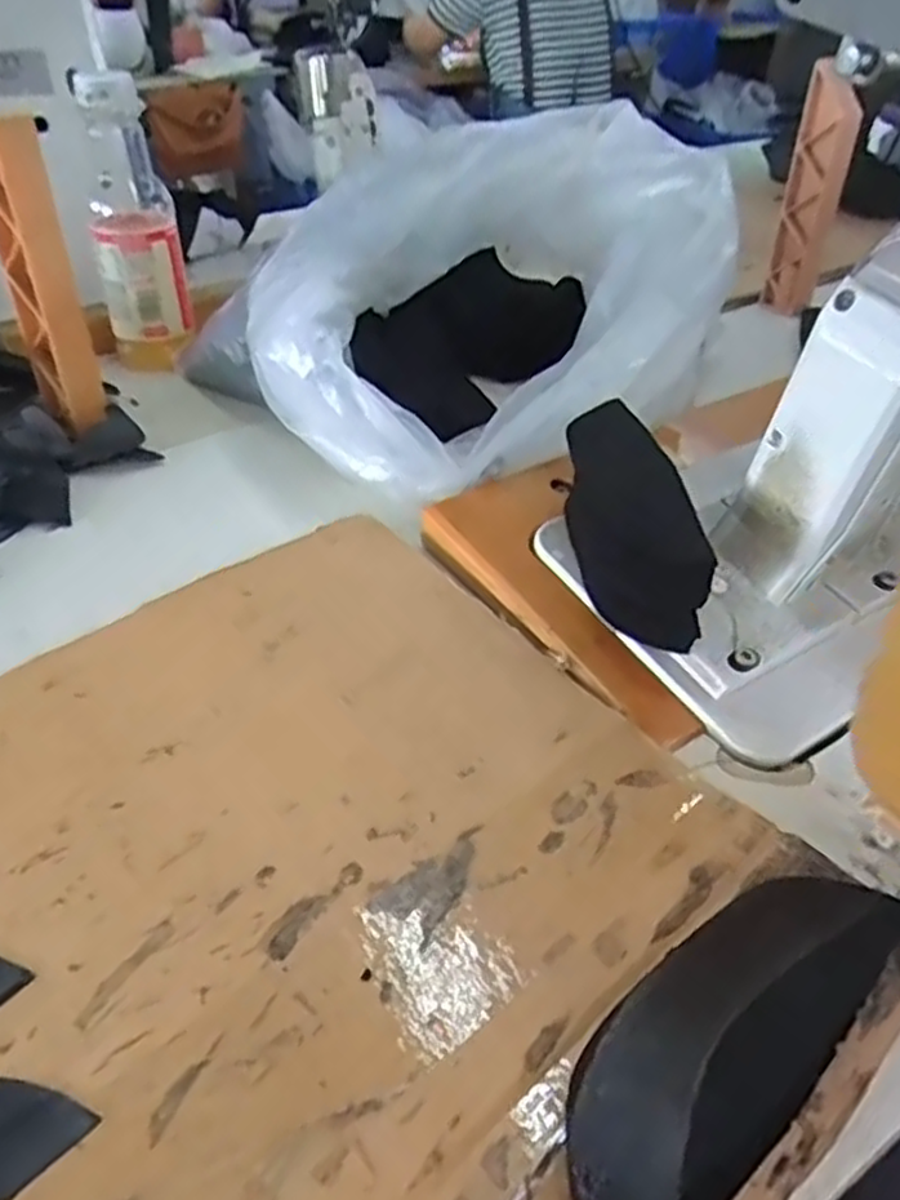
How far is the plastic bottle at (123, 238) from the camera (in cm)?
66.0
